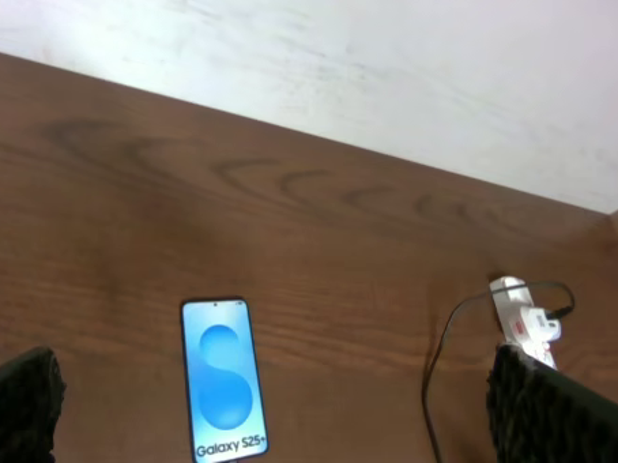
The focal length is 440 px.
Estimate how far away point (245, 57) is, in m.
0.553
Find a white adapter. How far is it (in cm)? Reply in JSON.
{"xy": [531, 331], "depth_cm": 60.0}
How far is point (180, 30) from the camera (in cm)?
51.3
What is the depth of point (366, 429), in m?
0.492
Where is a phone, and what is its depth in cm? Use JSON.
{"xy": [222, 387], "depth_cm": 44.0}
